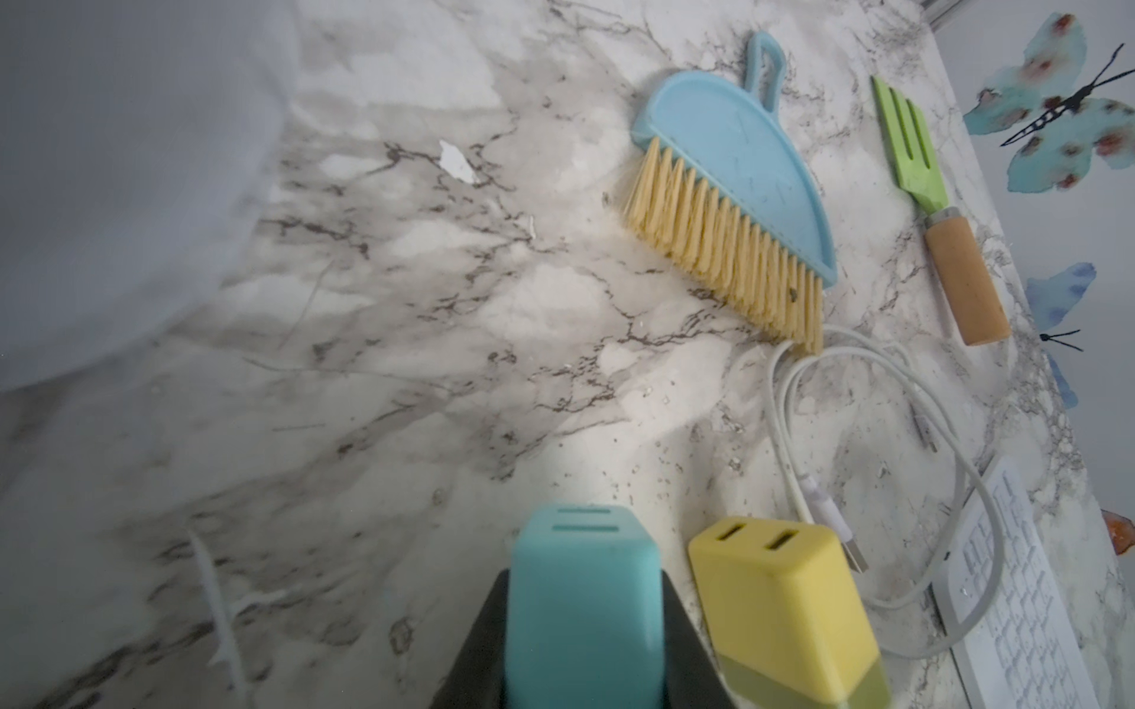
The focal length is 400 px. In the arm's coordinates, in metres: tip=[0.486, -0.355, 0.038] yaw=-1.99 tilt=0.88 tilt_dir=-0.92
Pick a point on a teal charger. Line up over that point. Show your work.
Teal charger: at (584, 584)
Where the gripper would land: (540, 570)
Error right in the image ≈ -0.015 m (measured in the arm's xy plane; from this camera angle, the point appears right of the landing spot)
Error up in the image ≈ 0.007 m (measured in the arm's xy plane; from this camera angle, the point appears below the landing spot)
Image right, in the arm's axes = (cos(yaw), sin(yaw)) = (cos(-1.99), sin(-1.99)) = (-0.407, -0.913)
Image up, in the arm's axes = (-sin(yaw), cos(yaw)) = (0.913, -0.407)
Move = error right · image right + error up · image up = -0.015 · (-0.407, -0.913) + 0.007 · (0.913, -0.407) = (0.012, 0.011) m
Target = tip + move = (0.486, -0.355) + (0.012, 0.011) = (0.498, -0.344) m
Length of the move = √(0.012² + 0.011²) = 0.016 m
Already lined up (within 0.02 m)? 0.016 < 0.02, so yes
